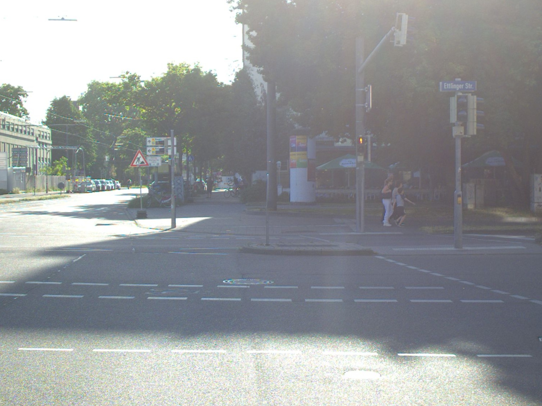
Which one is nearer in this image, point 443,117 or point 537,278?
point 537,278

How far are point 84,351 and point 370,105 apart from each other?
2988cm

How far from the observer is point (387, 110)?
164 ft

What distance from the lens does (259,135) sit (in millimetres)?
72782

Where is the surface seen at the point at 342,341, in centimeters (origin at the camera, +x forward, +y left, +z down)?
(1242, -72, 138)

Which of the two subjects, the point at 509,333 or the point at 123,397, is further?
the point at 509,333

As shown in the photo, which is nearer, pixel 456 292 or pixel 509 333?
pixel 509 333

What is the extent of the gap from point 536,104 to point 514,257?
21.9m

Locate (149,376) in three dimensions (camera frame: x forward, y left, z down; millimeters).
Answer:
(10034, 986, 1392)

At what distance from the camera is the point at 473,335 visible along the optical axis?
1314 cm

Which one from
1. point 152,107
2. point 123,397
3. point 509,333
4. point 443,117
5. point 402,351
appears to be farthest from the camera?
point 152,107

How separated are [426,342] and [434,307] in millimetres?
3414

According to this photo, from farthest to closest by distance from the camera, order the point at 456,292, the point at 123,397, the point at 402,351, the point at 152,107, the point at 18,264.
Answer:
the point at 152,107
the point at 18,264
the point at 456,292
the point at 402,351
the point at 123,397

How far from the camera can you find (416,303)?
1634 centimetres

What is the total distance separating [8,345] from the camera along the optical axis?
1168 cm

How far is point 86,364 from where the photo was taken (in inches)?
416

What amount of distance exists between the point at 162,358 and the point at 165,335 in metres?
1.70

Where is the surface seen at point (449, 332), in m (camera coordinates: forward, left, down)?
(13.37, -1.91, 1.38)

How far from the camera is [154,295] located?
55.4ft

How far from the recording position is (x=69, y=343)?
1204cm

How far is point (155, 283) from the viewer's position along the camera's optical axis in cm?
1852

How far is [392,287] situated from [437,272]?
8.24 ft

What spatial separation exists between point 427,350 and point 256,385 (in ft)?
9.21
